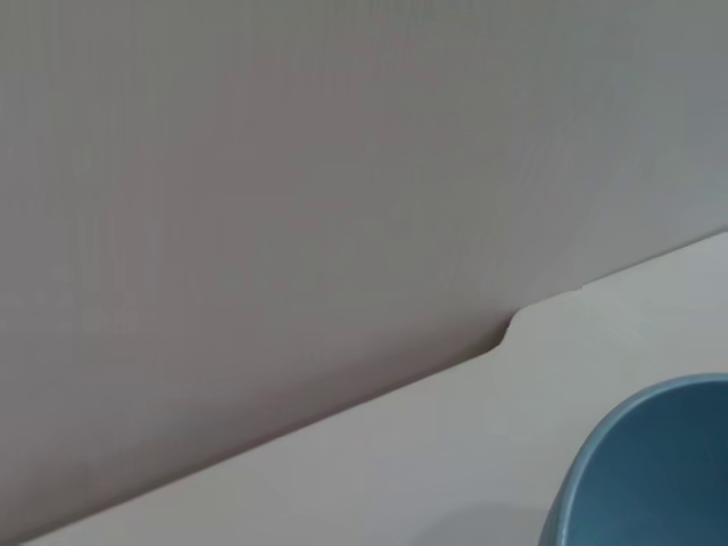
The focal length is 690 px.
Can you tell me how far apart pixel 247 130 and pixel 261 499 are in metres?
0.17

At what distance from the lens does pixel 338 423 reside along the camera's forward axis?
1.222ft

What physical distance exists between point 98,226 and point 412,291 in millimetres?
189

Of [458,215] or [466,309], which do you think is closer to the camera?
[458,215]

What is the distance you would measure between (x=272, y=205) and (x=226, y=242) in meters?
0.03

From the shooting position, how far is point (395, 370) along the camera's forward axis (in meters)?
0.43

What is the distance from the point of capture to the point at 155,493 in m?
0.32

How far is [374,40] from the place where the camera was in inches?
11.24

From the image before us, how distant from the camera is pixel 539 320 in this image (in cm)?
47.1

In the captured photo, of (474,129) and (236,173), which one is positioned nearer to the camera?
(236,173)

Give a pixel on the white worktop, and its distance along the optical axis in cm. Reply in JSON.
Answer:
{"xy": [342, 479], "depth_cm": 34.2}

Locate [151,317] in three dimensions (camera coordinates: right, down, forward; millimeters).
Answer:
(-88, 18, 298)

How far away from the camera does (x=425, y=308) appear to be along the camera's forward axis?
41.4cm

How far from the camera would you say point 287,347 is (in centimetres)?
36.0

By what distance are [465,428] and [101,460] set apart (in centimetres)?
18.7

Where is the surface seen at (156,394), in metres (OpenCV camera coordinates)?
(-0.093, 0.055, 0.325)

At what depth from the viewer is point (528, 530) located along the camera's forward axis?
0.33 m
